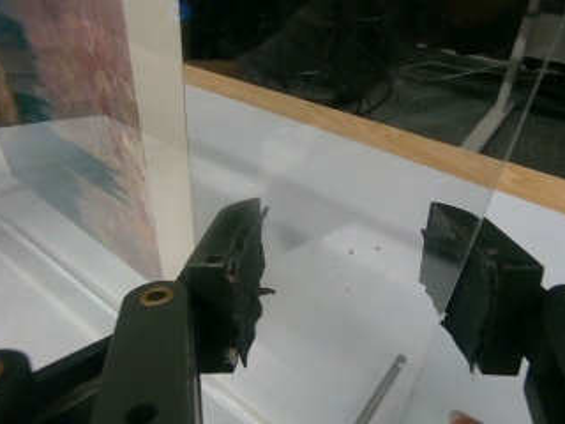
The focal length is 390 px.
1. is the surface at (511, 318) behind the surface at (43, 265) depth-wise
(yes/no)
No
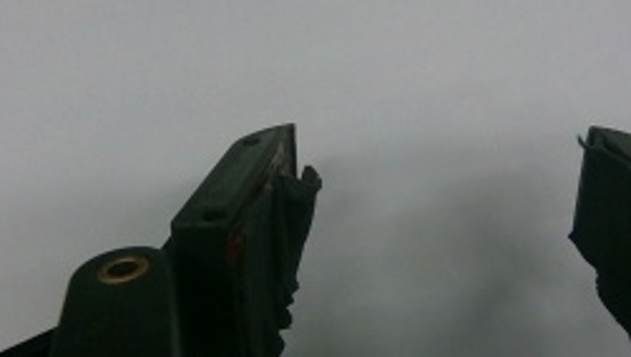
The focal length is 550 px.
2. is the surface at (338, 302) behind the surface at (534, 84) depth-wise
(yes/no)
No
